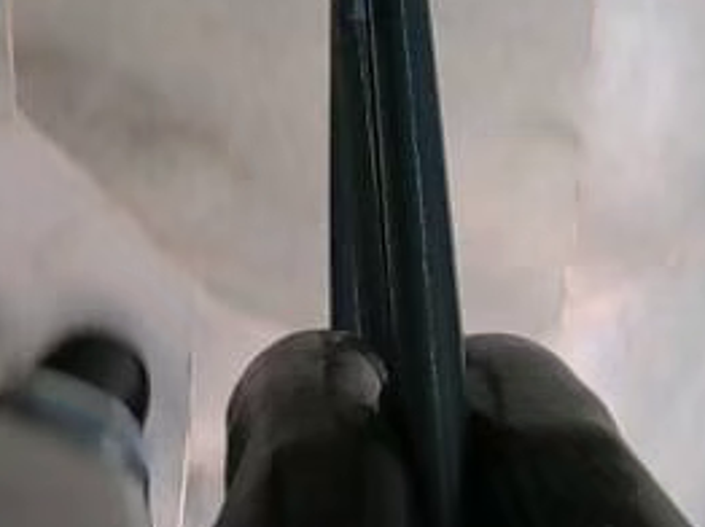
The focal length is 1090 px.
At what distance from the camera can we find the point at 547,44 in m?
0.674

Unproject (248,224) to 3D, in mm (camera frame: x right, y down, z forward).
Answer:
(-61, -22, 632)

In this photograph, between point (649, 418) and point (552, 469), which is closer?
point (552, 469)

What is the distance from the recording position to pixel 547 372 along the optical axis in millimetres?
85

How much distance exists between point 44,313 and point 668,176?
38.6 centimetres

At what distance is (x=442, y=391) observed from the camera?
0.078 m

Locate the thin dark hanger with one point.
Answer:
(378,98)

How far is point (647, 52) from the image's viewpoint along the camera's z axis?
0.691 m

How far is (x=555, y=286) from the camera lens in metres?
0.678

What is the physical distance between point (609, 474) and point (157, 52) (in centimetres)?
57.7

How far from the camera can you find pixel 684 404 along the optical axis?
70.4cm

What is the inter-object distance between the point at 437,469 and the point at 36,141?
56.6 cm

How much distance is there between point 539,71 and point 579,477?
0.623 metres

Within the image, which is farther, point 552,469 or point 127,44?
point 127,44

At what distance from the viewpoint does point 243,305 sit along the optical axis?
63.1 centimetres

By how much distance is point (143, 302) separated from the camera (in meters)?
0.616

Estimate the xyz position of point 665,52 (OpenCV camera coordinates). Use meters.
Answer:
(0.186, -0.125, 0.694)
